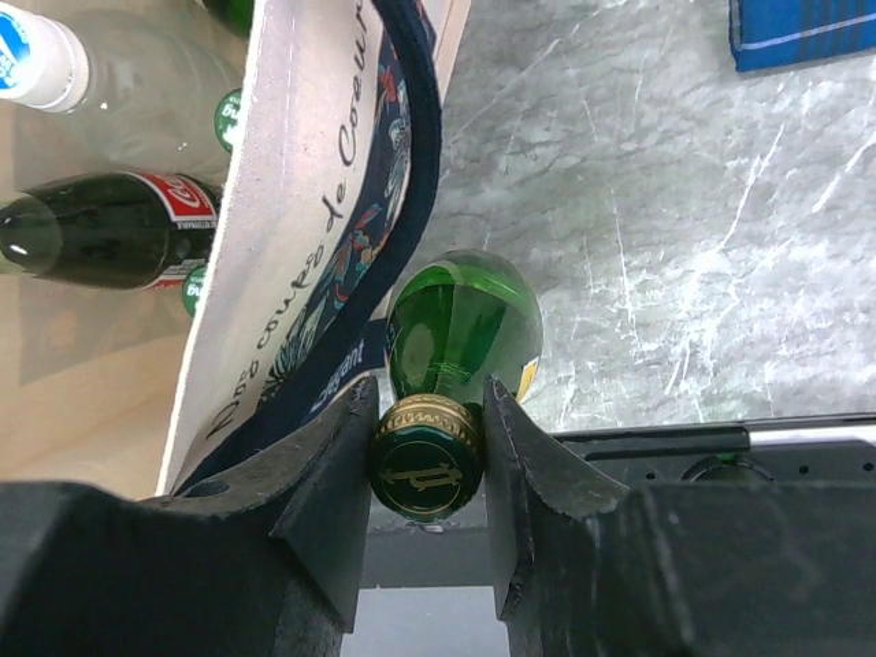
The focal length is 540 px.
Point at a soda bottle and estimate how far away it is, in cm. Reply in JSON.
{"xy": [117, 232], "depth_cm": 22.5}
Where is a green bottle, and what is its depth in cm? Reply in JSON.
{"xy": [467, 315], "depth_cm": 19.5}
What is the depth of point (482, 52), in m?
0.350
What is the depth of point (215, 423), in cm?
19.6
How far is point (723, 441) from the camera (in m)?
0.377
